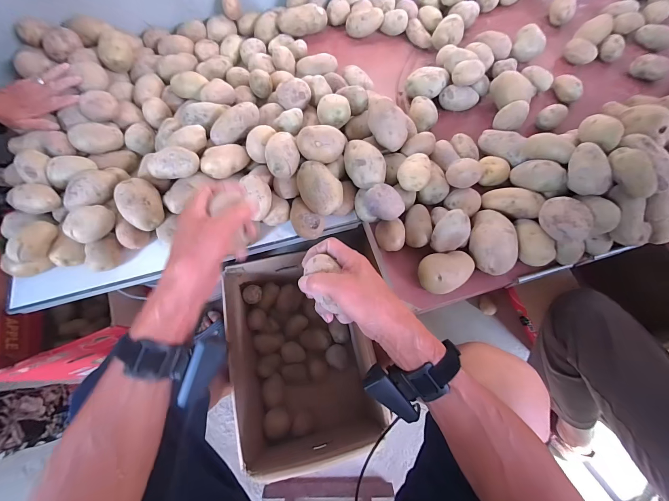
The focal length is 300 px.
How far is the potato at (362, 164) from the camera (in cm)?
50.7
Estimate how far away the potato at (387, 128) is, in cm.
53.2
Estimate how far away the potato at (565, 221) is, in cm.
46.0
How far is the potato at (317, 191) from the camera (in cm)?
49.8
